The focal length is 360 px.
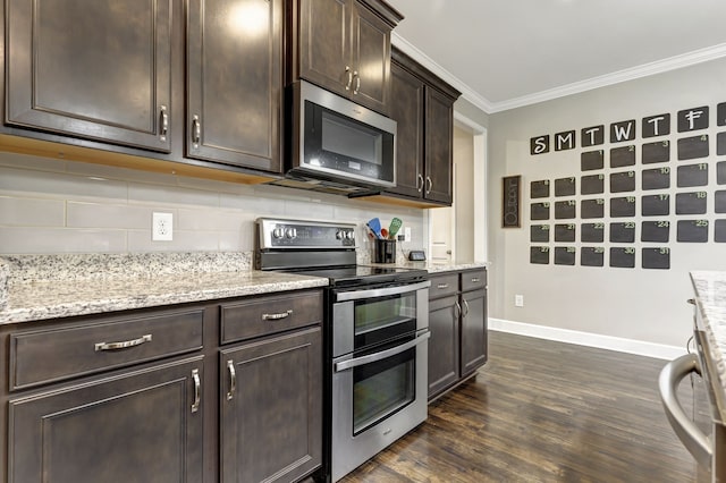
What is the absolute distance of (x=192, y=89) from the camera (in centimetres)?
139

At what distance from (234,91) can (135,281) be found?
34.3 inches

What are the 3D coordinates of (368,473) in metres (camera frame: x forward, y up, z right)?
(1.64, -1.07, 0.02)

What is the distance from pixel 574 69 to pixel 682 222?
1.68 meters

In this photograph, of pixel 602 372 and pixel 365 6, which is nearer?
pixel 365 6

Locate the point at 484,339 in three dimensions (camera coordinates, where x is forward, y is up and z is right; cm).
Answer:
(275, -76, 94)

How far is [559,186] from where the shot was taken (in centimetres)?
376

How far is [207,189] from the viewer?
176 cm

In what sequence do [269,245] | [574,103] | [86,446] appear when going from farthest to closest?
1. [574,103]
2. [269,245]
3. [86,446]

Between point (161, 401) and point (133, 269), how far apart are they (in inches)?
25.8

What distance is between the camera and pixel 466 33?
9.16 feet

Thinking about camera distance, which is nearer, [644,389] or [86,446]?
[86,446]

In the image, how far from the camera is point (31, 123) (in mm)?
1052

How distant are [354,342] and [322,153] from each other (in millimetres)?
920

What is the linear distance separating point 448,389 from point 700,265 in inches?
99.4

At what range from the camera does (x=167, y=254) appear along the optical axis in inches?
62.6

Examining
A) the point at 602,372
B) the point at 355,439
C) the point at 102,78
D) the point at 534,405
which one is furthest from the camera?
the point at 602,372

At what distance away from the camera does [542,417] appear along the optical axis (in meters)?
2.15

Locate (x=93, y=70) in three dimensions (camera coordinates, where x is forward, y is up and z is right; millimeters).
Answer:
(1158, 556, -877)

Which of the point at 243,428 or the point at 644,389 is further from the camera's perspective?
the point at 644,389

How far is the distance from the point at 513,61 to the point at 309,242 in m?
2.61

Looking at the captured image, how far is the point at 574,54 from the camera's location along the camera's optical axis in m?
3.10

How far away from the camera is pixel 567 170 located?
3721mm
